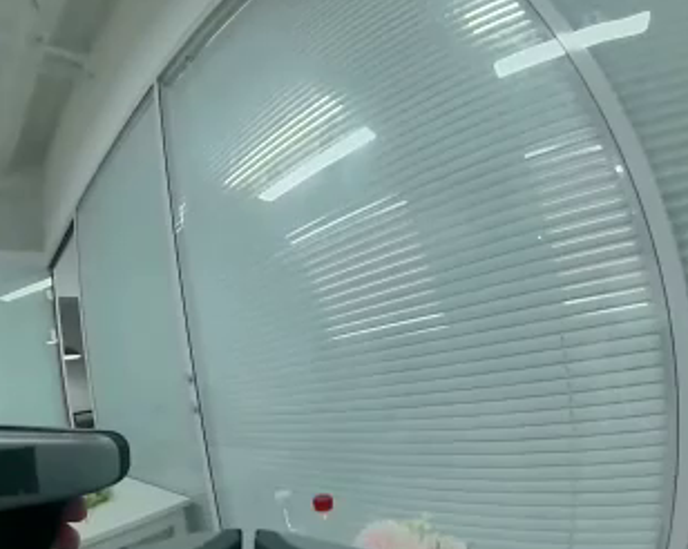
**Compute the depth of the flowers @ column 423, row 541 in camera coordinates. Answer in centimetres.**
That's 23.4 centimetres.

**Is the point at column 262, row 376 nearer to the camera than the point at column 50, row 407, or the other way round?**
The point at column 262, row 376.

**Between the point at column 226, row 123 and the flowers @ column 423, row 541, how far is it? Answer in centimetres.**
That's roughly 108.9 centimetres.

